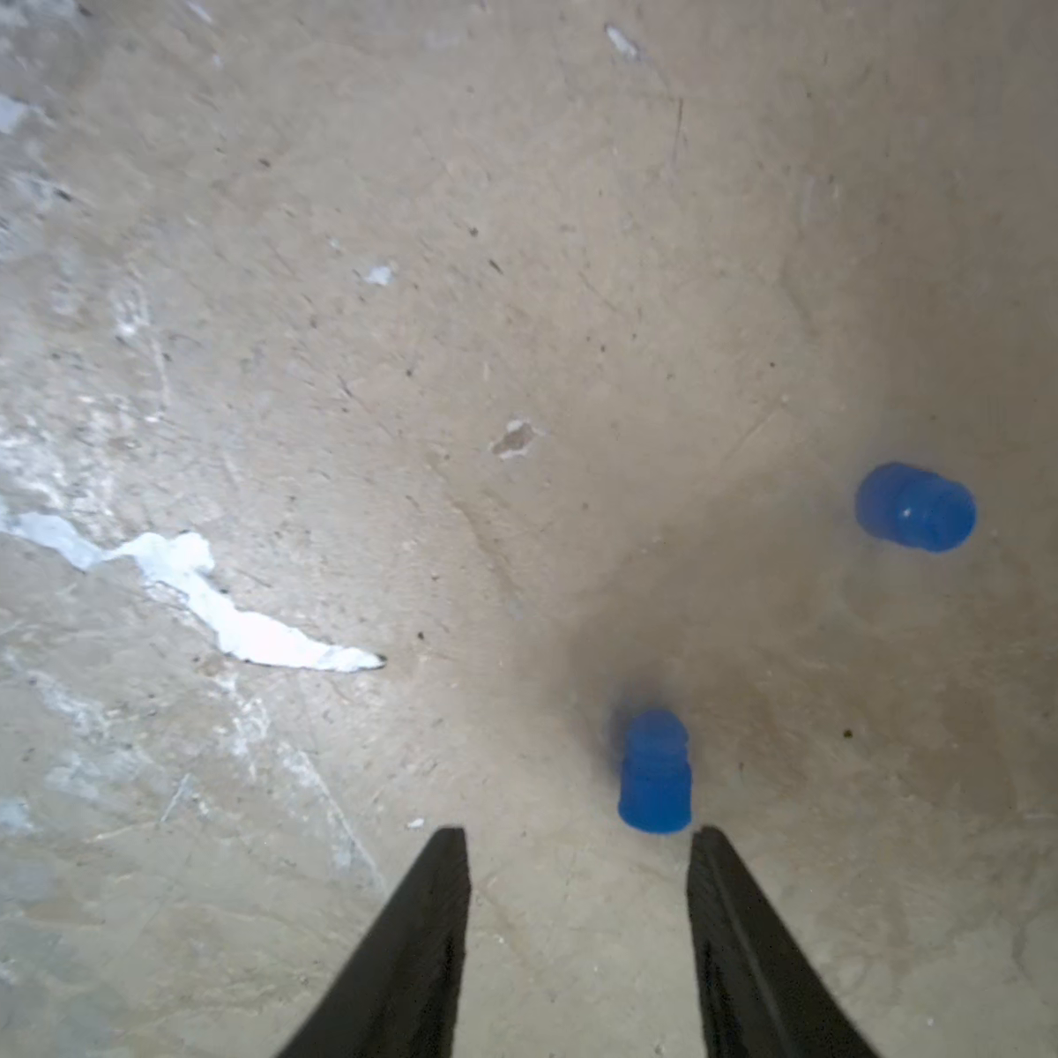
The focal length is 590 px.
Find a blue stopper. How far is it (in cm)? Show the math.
Location: (659, 765)
Edges: (622, 770), (691, 771)
Apparent size = sqrt((691 - 622)**2 + (771 - 770)**2) = 69 px
True size ~ 1.5 cm
Depth = focal length * true size / apparent size = 590 * 1.5 / 69 = 12.8 cm
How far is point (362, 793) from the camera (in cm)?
13.3
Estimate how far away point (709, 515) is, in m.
0.13
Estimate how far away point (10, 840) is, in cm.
12.5
